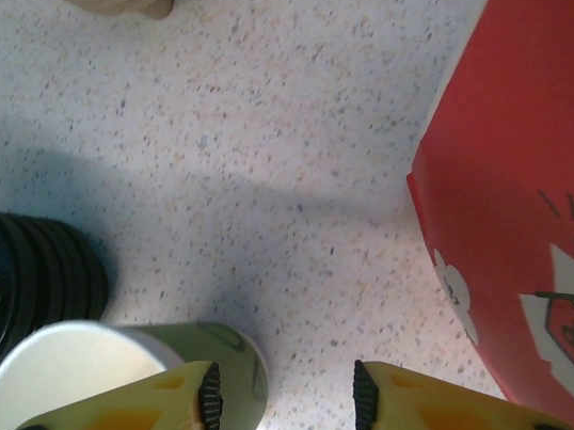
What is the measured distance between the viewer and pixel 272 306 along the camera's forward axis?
0.23m

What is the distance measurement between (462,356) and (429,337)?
0.057ft

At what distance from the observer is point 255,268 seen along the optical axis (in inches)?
9.18

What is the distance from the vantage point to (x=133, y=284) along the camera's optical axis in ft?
0.82

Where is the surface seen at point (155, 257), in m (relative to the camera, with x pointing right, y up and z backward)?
(-0.079, -0.026, -0.249)

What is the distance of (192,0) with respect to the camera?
0.868ft

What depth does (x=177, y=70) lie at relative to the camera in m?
0.26

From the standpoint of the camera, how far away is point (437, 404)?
0.226ft

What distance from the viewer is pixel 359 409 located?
8.7 centimetres

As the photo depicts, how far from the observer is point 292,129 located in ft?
0.78

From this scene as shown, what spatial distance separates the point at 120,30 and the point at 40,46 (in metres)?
0.07

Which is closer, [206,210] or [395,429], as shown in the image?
[395,429]

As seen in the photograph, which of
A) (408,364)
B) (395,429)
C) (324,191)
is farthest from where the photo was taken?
(324,191)

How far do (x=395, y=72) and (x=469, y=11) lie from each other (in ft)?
0.16

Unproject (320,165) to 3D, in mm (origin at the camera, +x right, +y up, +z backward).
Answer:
(18, 27, -232)

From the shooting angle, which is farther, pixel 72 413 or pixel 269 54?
pixel 269 54

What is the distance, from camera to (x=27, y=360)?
5.44 inches

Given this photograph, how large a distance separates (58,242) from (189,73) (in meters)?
0.13

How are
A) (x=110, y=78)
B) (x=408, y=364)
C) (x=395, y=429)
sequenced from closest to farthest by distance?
(x=395, y=429), (x=408, y=364), (x=110, y=78)

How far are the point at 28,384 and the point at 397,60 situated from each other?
0.23 metres

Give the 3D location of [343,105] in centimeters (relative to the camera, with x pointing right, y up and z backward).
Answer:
(3.1, 6.1, -23.3)

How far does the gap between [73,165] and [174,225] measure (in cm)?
8.6
